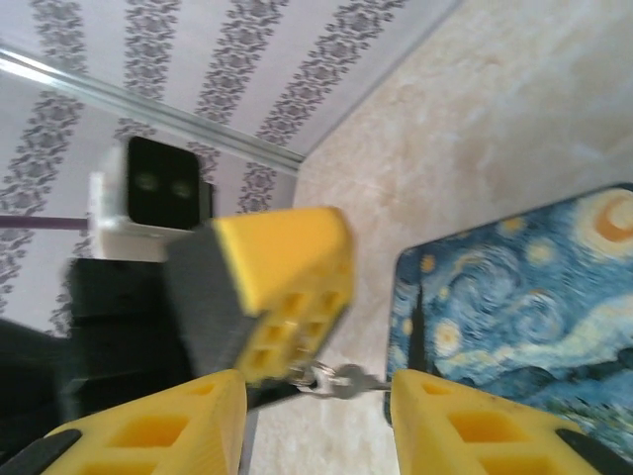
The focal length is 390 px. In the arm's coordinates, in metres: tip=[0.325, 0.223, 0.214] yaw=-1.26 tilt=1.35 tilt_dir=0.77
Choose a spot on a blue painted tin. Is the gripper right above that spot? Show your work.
Blue painted tin: pixel (524, 297)
Spot straight below the gripper: right of the picture
Error right in the picture: about -0.025 m
Error up in the picture: about 0.066 m
Picture right, in the arm's axes = (cos(yaw), sin(yaw)) = (cos(-1.26), sin(-1.26)) = (0.306, -0.952)
Picture up, in the arm's axes = (-sin(yaw), cos(yaw)) = (0.952, 0.306)
Move = error right * picture right + error up * picture up = -0.025 * (0.306, -0.952) + 0.066 * (0.952, 0.306) = (0.055, 0.044) m
Target = tip + move = (0.325, 0.223) + (0.055, 0.044) = (0.380, 0.267) m
Distance to move = sqrt(0.055^2 + 0.044^2) = 0.070 m
Lined up (within 0.02 m)? 0.070 >= 0.02, so no
